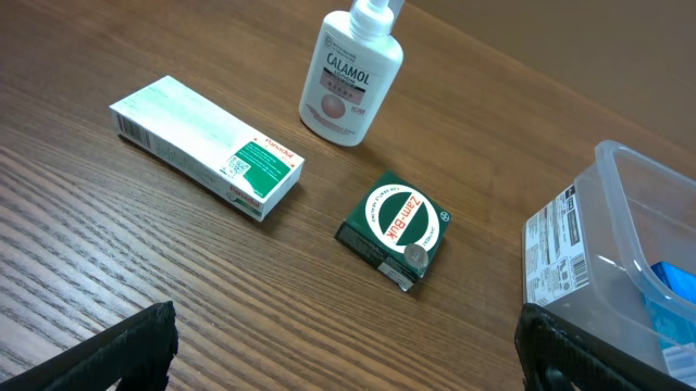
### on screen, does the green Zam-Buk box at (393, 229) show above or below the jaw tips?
In the photo, the green Zam-Buk box at (393, 229) is above the jaw tips.

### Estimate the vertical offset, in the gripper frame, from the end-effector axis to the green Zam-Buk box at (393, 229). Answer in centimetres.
It's 5 cm down in the gripper's frame.

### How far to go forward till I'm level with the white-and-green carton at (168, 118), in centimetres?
Approx. 16 cm.

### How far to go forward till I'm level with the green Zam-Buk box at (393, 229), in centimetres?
Approx. 13 cm.

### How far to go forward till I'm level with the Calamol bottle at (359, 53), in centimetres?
Approx. 19 cm.

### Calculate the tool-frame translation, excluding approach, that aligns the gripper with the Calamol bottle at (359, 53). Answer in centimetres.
It's 1 cm right and 5 cm up.

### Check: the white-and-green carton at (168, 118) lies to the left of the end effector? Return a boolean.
True

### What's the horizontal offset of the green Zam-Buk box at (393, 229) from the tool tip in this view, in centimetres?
Around 3 cm right.

